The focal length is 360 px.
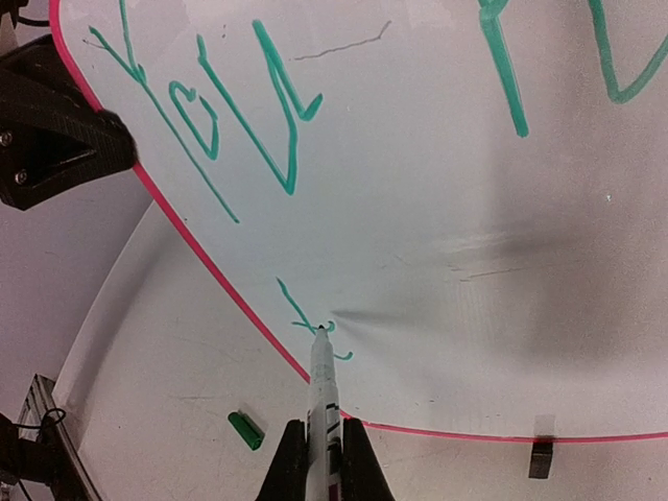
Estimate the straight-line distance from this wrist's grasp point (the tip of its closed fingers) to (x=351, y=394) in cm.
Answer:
11.9

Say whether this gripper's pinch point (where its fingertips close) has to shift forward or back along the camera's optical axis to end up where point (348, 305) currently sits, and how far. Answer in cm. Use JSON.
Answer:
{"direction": "forward", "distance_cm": 4.5}

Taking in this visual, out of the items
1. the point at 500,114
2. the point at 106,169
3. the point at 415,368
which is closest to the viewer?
the point at 500,114

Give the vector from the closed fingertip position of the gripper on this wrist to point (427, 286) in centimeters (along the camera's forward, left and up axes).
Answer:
(2.2, -3.1, 4.0)

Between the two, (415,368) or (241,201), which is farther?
(415,368)

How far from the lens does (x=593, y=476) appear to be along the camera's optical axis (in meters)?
0.15

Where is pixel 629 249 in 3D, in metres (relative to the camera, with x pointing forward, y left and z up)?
(0.076, -0.085, 0.001)

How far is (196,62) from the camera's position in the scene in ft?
0.28

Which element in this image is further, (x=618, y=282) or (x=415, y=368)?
(x=415, y=368)

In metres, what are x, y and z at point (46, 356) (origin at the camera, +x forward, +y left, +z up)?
(0.499, 0.508, -0.190)

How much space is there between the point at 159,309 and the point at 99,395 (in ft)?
0.55

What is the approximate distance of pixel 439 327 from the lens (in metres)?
0.13

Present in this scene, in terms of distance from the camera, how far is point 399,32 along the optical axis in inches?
2.55

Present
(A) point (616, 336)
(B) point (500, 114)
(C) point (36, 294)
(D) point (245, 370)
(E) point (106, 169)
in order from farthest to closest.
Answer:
(C) point (36, 294) → (D) point (245, 370) → (E) point (106, 169) → (A) point (616, 336) → (B) point (500, 114)

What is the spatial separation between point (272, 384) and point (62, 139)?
255 mm

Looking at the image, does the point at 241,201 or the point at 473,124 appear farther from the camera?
the point at 241,201

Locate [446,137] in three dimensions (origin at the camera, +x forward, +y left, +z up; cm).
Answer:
(7.8, -2.8, 2.7)

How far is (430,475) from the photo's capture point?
207 millimetres

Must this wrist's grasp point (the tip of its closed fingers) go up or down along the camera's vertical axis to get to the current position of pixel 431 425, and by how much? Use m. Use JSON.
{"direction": "down", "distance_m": 0.059}

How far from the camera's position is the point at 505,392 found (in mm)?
148

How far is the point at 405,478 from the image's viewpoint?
0.21 meters

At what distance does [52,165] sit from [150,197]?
54.9 cm

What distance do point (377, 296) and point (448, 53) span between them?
0.09 m

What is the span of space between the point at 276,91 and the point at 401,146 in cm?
3.5

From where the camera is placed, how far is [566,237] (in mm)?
82

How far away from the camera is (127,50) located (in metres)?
0.09

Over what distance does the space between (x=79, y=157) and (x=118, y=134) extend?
0.03 meters
